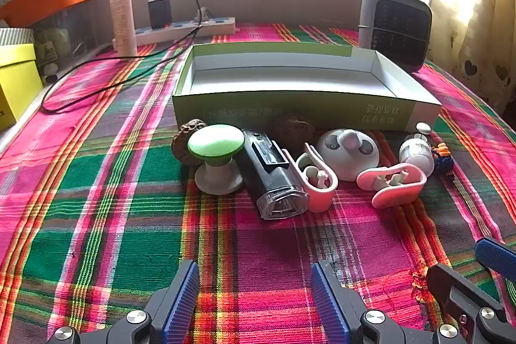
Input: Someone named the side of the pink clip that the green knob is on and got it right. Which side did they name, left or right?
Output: Left.
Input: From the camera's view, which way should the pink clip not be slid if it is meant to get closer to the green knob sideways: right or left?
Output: Right.
